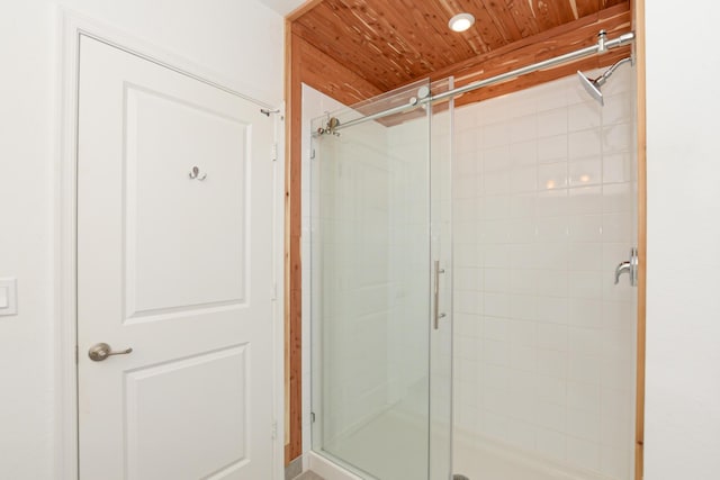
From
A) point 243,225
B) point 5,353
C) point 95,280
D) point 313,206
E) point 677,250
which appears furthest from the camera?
point 313,206

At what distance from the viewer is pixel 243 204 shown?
60.2 inches

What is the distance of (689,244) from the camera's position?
29.7 inches

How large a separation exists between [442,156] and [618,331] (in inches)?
51.4

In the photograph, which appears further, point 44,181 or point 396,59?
point 396,59

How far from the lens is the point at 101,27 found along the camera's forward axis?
3.61 ft

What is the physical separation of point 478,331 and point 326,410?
3.62 ft

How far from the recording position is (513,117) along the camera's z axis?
197cm

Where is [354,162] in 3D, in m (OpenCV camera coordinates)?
(-0.03, -0.46, 1.82)

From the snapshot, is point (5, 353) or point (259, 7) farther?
point (259, 7)

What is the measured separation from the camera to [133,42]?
1175mm

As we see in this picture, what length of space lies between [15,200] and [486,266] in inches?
87.2

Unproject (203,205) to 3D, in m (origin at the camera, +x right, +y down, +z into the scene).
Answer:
(-0.70, -0.16, 1.38)

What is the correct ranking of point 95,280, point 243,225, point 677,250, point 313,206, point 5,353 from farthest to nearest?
point 313,206 > point 243,225 > point 95,280 > point 5,353 > point 677,250

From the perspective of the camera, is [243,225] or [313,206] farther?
[313,206]

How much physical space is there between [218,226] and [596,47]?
67.7 inches

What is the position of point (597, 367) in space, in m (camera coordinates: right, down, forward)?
(1.28, 0.69, 1.67)

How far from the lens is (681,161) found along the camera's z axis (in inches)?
30.1

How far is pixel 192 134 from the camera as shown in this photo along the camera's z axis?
134 cm

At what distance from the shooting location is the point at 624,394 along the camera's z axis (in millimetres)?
1596

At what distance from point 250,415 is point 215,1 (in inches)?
78.2

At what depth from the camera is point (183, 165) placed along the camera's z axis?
131cm

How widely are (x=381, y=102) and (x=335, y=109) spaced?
21.1 inches
